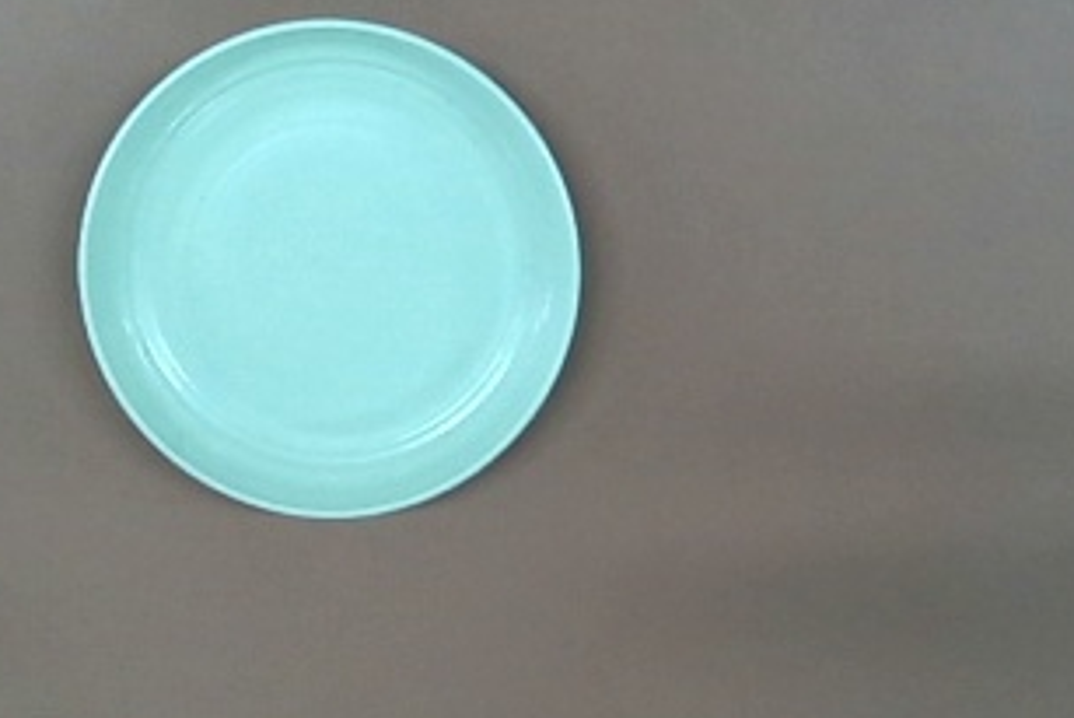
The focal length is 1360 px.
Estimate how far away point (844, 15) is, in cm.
54.6
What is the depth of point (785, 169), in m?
0.56
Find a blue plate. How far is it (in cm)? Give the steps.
Position in the image: (330, 267)
Edges: (153, 91), (506, 446)
Apparent span = √((506 - 153)² + (446 - 91)²) = 501 px
Physical span ≈ 19.8 cm
Depth = focal length × physical span / apparent span = 1360 × 19.8 / 501 = 53.7 cm
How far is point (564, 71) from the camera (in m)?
0.55
